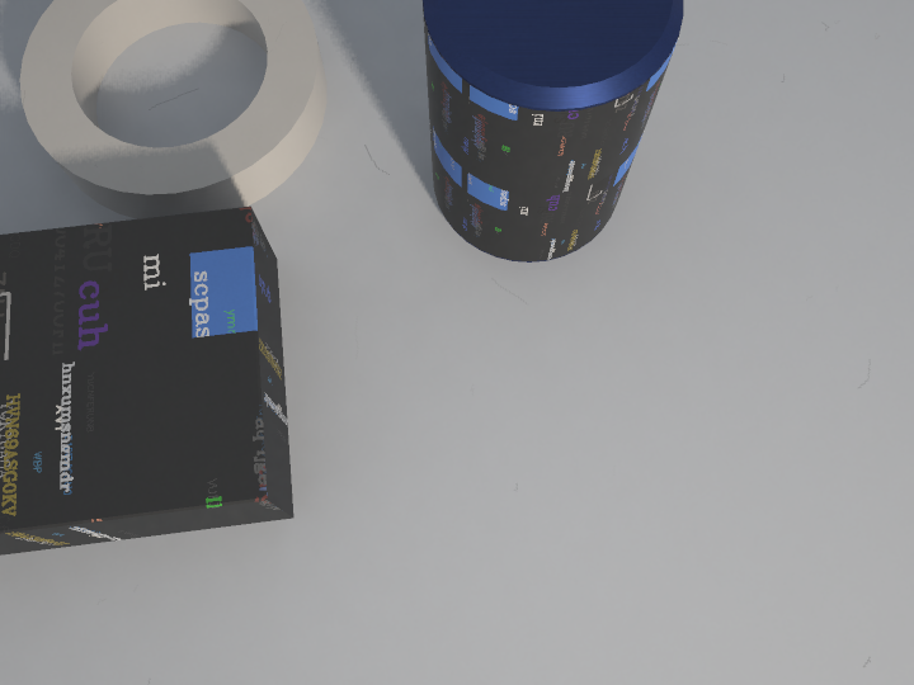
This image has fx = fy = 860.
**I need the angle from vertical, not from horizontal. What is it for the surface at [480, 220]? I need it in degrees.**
~0°

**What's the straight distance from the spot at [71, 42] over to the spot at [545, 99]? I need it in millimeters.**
~211 mm

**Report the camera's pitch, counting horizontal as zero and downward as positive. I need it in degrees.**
~72°

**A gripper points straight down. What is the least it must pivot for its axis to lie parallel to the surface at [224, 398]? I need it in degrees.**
~90°

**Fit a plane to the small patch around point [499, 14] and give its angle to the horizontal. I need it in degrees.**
~0°

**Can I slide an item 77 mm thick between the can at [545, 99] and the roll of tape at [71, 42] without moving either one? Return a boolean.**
false

